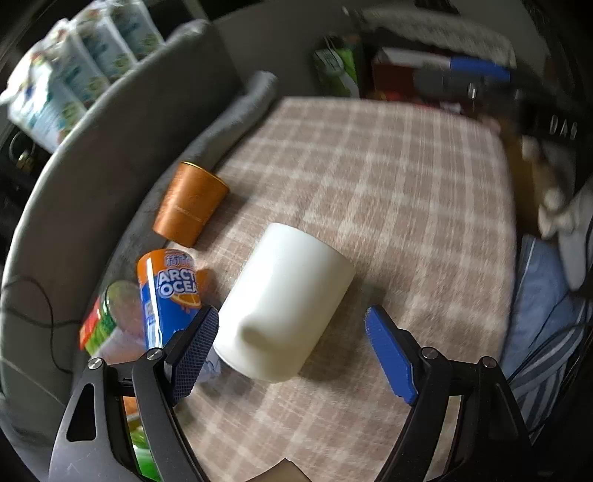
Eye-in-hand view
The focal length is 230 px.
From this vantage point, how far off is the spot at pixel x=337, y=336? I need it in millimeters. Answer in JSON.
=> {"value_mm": 172}
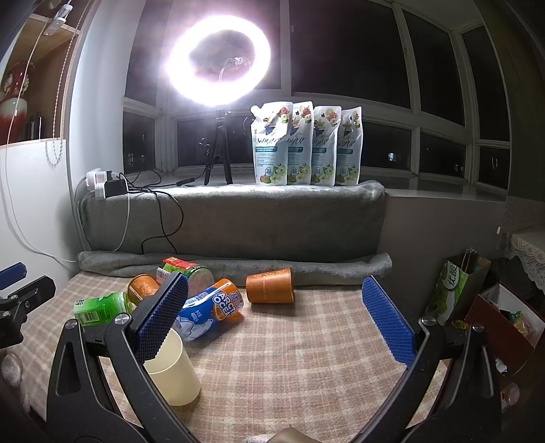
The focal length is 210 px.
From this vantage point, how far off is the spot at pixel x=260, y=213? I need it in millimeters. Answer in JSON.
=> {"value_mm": 440}
